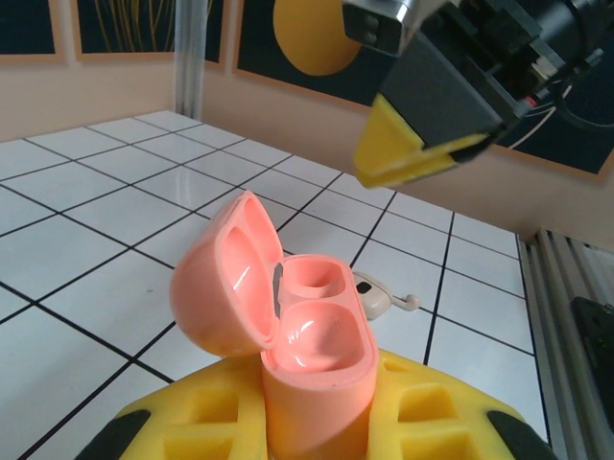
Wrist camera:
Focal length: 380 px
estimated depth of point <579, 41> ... 193 mm
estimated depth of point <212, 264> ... 61 mm
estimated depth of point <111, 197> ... 452 mm
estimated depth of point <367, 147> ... 195 mm
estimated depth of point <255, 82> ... 749 mm
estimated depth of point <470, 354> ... 349 mm
